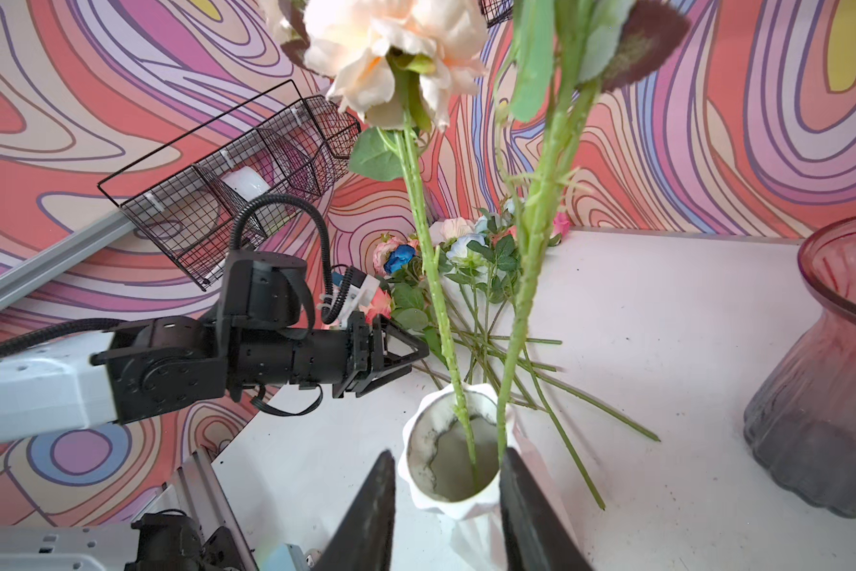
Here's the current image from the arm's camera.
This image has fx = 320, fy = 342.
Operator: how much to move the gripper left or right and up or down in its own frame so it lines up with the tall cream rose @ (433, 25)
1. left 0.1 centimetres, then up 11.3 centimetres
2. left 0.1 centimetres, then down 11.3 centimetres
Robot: 1. left 0.1 centimetres, then up 11.3 centimetres
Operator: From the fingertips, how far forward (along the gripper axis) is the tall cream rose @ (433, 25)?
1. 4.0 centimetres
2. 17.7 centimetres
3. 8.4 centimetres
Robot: 3. 8.4 centimetres
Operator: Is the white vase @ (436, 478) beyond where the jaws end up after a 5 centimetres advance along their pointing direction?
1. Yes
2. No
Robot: 1. Yes
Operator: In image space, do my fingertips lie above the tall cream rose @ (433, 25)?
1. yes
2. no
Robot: 2. no
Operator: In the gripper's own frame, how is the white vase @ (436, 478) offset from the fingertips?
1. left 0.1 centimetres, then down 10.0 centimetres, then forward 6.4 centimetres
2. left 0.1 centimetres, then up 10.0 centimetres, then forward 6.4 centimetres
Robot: 1. left 0.1 centimetres, then down 10.0 centimetres, then forward 6.4 centimetres
